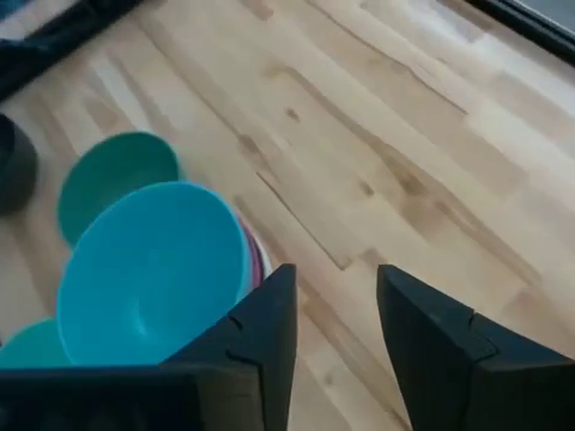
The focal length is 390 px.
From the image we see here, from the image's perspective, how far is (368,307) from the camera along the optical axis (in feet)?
1.282

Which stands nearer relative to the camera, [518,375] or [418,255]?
[518,375]

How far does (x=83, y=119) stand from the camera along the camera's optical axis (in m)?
0.590

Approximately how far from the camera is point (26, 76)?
0.641 meters

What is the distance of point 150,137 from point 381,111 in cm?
27.3

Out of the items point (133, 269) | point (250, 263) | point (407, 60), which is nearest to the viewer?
point (250, 263)

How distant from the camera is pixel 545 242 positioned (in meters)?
0.371

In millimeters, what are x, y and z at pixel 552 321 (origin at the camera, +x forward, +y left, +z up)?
(345, -245, -98)

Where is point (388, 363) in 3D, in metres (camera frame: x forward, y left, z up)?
(0.367, -0.096, -0.141)

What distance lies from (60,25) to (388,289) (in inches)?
29.86

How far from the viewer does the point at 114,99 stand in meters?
0.589

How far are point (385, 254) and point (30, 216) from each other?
1.537 feet

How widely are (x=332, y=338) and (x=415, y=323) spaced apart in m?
0.325

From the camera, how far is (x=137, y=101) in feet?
1.892

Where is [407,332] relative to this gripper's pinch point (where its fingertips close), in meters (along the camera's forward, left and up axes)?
(-0.025, -0.009, -0.007)

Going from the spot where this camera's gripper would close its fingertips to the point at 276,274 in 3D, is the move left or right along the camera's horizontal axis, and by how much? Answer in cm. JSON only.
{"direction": "left", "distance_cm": 2.0}

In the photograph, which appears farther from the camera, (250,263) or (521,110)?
(521,110)

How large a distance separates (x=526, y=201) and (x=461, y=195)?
0.210 feet

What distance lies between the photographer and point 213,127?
52.5cm

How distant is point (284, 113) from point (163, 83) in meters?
0.200

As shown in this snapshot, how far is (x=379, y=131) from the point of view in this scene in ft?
1.518

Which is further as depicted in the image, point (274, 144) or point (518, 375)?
point (274, 144)

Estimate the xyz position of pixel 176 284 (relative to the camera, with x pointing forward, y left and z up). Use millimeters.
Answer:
(334, 92, -58)

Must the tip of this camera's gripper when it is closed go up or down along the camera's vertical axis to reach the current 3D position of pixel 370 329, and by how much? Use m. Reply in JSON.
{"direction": "down", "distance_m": 0.095}

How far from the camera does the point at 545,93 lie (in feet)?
1.403

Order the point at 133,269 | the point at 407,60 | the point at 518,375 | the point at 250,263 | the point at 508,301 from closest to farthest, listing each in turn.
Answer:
the point at 518,375
the point at 250,263
the point at 133,269
the point at 508,301
the point at 407,60

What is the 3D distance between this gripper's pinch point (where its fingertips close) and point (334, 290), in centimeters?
30.5
